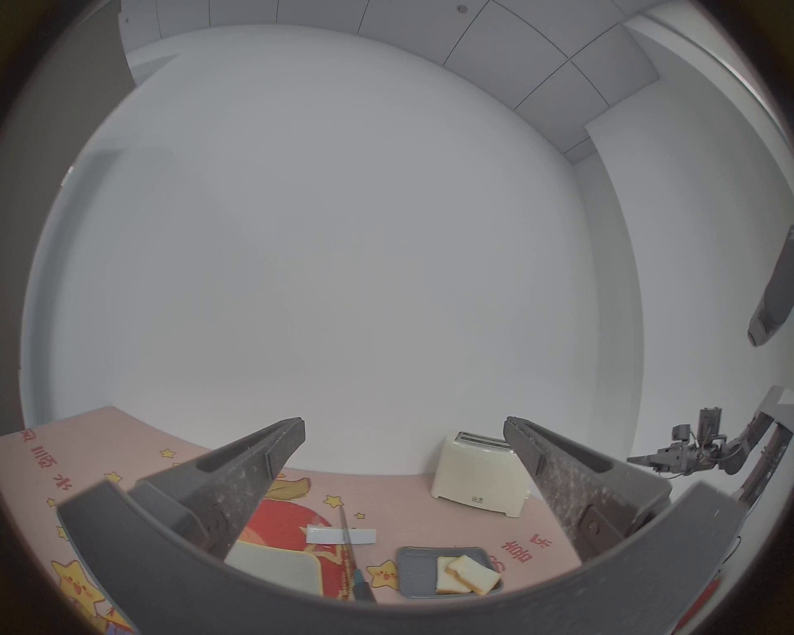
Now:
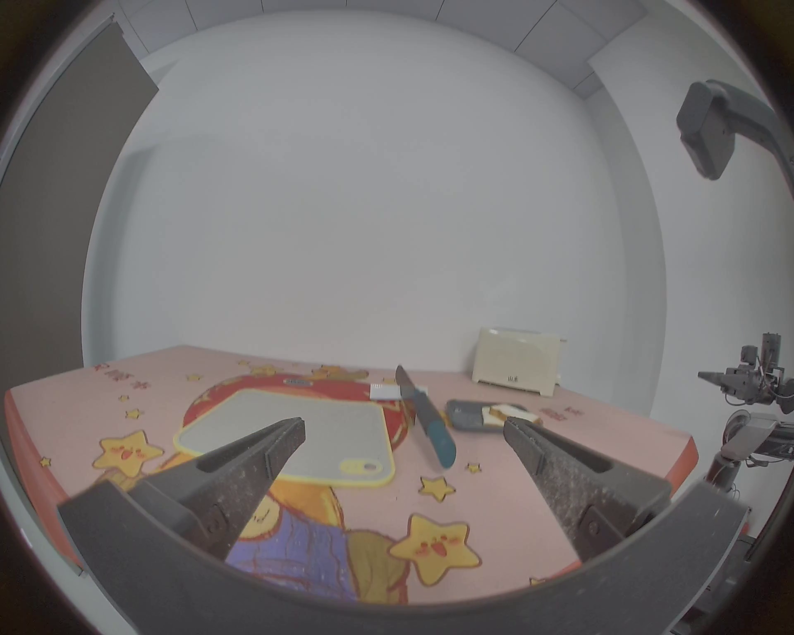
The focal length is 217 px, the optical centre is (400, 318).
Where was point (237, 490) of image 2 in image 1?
on the gripper
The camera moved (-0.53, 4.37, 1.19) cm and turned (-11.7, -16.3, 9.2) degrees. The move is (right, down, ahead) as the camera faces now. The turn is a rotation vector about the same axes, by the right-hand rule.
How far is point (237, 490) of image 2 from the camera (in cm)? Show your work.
Same point in image 1: it moves with the camera, so can't triangulate
Depth ≈ 4.7 cm
